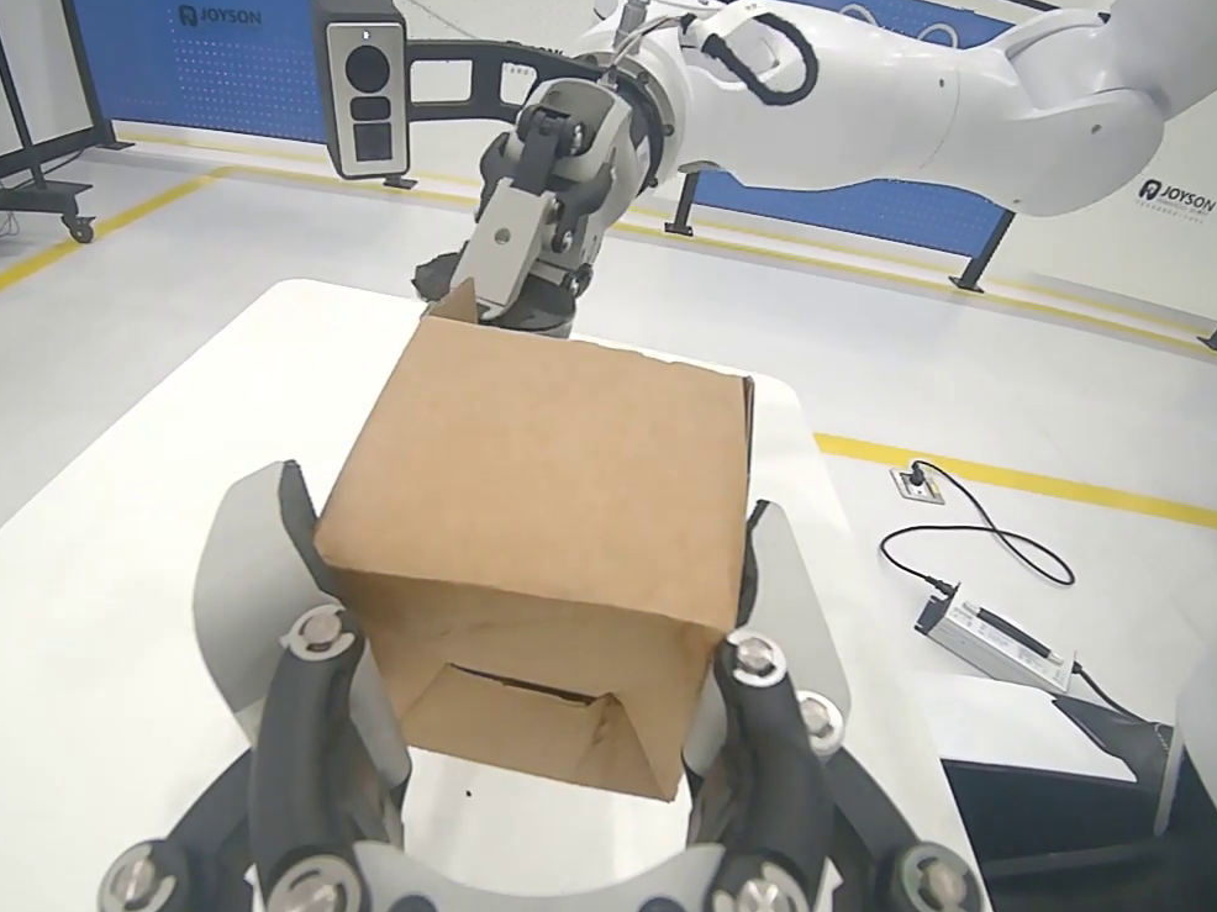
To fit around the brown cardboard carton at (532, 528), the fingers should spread 3.0 inches.
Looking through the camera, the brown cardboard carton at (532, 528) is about 4.3 inches away.
